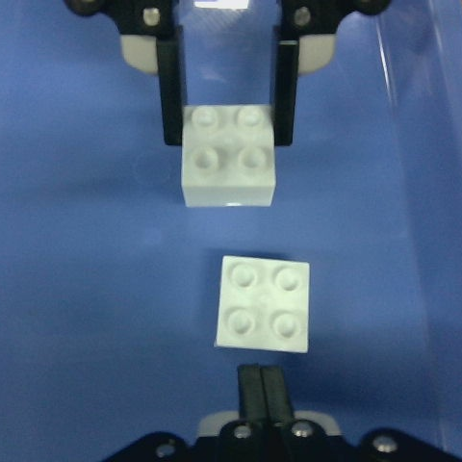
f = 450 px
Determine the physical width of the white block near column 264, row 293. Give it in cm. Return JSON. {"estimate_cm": 3.1}
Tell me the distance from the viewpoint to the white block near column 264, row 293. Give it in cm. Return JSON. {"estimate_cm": 15.7}
